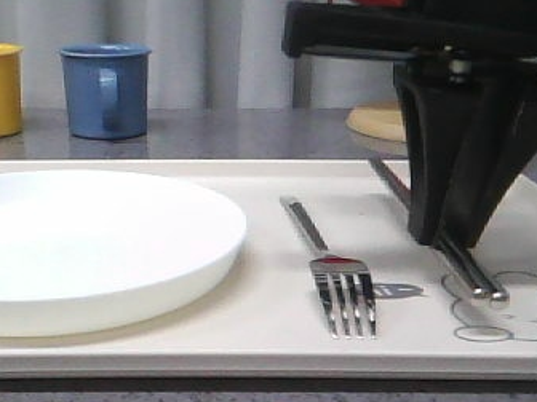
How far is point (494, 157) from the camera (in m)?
0.32
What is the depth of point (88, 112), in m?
0.63
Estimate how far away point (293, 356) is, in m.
0.26
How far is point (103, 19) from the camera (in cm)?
80.2
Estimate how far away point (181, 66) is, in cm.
75.5
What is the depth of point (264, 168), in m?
0.50
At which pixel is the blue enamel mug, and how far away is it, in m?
(107, 85), 0.600 m
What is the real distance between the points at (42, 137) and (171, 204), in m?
0.40
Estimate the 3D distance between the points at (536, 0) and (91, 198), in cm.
24.8
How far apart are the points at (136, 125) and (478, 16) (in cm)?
39.0
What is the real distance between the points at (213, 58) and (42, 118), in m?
0.19
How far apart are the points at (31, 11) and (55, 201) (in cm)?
37.2
